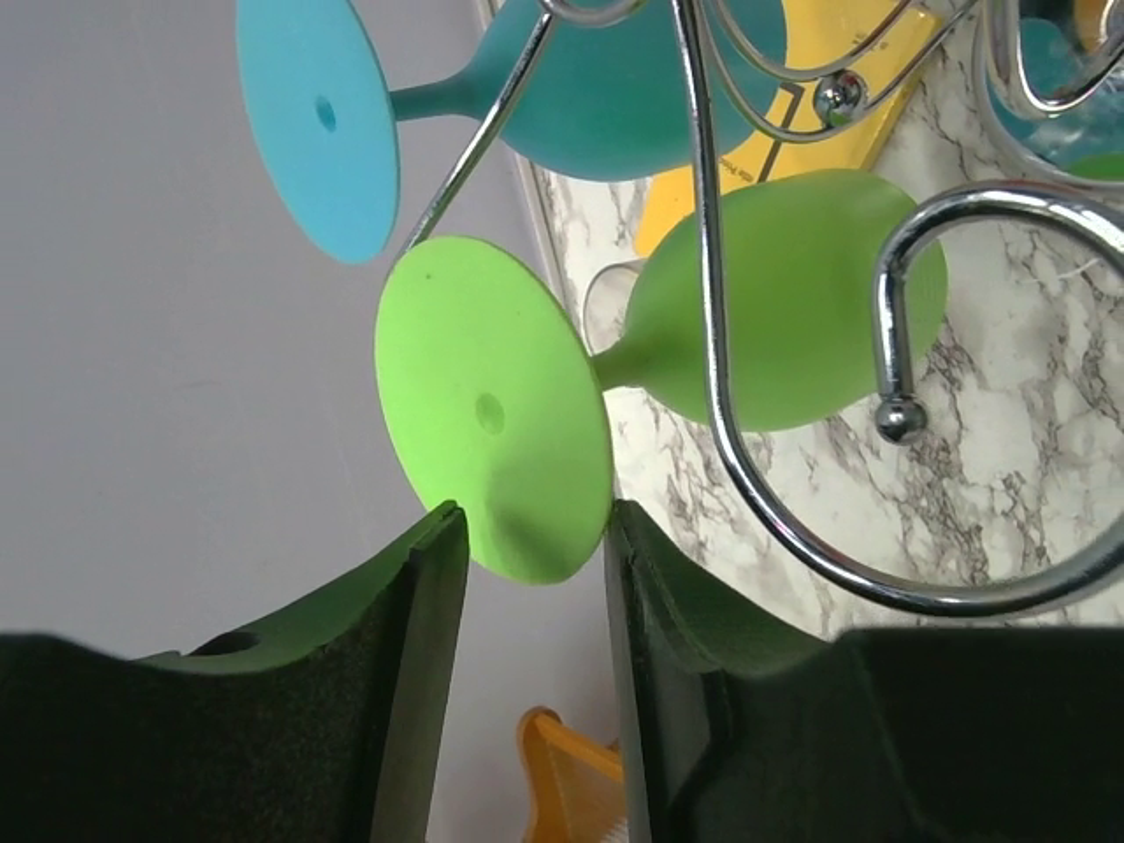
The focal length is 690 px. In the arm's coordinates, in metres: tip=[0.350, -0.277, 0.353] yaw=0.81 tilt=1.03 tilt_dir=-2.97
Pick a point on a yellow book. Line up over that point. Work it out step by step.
Yellow book: at (826, 27)
Spot straight below the gripper: (535, 516)
Error right in the image: about -0.151 m (as if seen from straight overhead; perspective puts the point's pixel right of the landing spot)
Error up in the image: about 0.153 m
Image right, in the arm's axes = (cos(yaw), sin(yaw)) = (cos(0.81), sin(0.81)) = (0.689, 0.724)
Image up, in the arm's axes = (-sin(yaw), cos(yaw)) = (-0.724, 0.689)
Move = error right * image right + error up * image up = -0.151 * (0.689, 0.724) + 0.153 * (-0.724, 0.689) = (-0.215, -0.004) m
Target = tip + move = (0.350, -0.277) + (-0.215, -0.004) = (0.135, -0.281) m
Length of the move = sqrt((-0.215)^2 + (-0.004)^2) = 0.215 m
Lined up to begin with (within 0.02 m)? 0.215 >= 0.02, so no
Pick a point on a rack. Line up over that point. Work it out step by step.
Rack: at (826, 561)
Spot straight below the gripper: (535, 516)
Error right in the image: about 0.070 m
Error up in the image: about 0.022 m (as if seen from straight overhead; perspective puts the point's pixel below the landing spot)
Image right, in the arm's axes = (cos(yaw), sin(yaw)) = (cos(0.81), sin(0.81)) = (0.689, 0.724)
Image up, in the arm's axes = (-sin(yaw), cos(yaw)) = (-0.724, 0.689)
Move = error right * image right + error up * image up = 0.070 * (0.689, 0.724) + 0.022 * (-0.724, 0.689) = (0.032, 0.066) m
Target = tip + move = (0.350, -0.277) + (0.032, 0.066) = (0.382, -0.211) m
Length of the move = sqrt(0.032^2 + 0.066^2) = 0.073 m
Lined up to begin with (within 0.02 m)? 0.073 >= 0.02, so no
